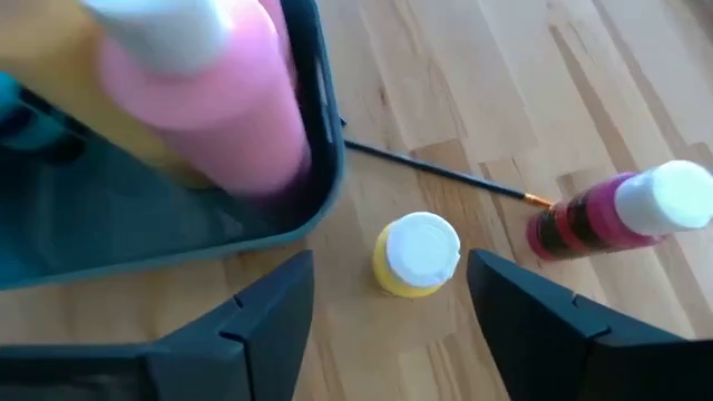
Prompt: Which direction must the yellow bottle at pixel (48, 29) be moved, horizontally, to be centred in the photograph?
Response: right

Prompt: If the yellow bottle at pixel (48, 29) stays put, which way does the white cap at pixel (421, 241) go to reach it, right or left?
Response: left

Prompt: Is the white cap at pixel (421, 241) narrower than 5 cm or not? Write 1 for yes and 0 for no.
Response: 1

